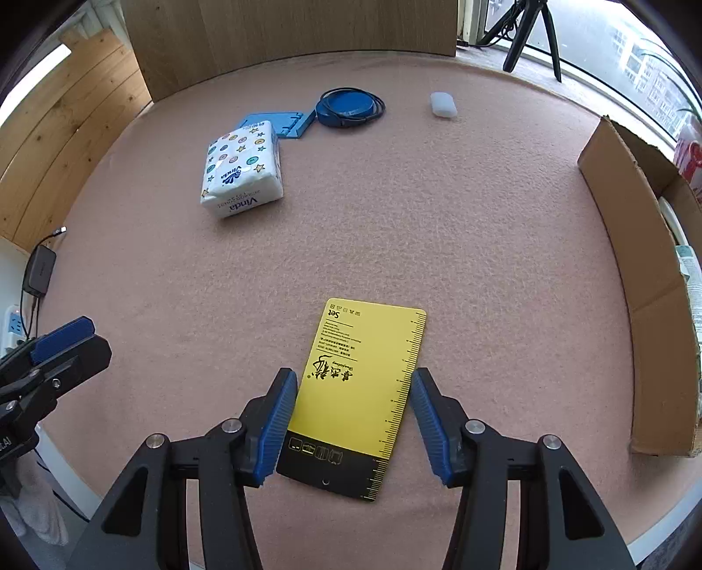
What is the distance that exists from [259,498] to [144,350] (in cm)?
12.3

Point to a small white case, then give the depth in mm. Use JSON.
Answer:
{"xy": [443, 104], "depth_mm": 180}

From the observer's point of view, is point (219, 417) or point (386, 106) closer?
point (219, 417)

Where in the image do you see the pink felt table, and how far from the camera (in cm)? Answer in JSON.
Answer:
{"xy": [483, 263], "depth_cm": 14.1}

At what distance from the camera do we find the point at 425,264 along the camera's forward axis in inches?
5.67

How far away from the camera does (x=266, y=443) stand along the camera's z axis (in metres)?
0.072

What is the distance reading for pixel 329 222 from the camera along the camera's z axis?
0.159 meters

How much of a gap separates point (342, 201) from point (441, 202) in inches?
2.47

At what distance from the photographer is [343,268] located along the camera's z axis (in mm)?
148

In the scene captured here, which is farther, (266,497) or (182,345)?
(182,345)

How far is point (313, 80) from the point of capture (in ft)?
0.753

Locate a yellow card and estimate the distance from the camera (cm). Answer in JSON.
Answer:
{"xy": [360, 373], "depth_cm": 11.8}

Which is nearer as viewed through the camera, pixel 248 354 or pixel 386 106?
pixel 248 354

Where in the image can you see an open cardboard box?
[636, 272]

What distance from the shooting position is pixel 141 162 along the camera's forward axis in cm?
22.5

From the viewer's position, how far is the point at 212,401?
131mm

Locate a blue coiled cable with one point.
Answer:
(349,105)

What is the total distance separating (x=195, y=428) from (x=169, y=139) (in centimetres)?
32.2

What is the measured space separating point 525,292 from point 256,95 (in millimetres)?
332

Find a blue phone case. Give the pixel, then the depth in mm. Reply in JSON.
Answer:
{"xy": [285, 125], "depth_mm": 193}

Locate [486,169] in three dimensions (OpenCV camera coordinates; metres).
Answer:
(0.098, -0.099, 0.163)

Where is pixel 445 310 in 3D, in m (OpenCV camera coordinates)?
(0.048, 0.003, 0.135)

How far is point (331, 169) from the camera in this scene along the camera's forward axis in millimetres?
173
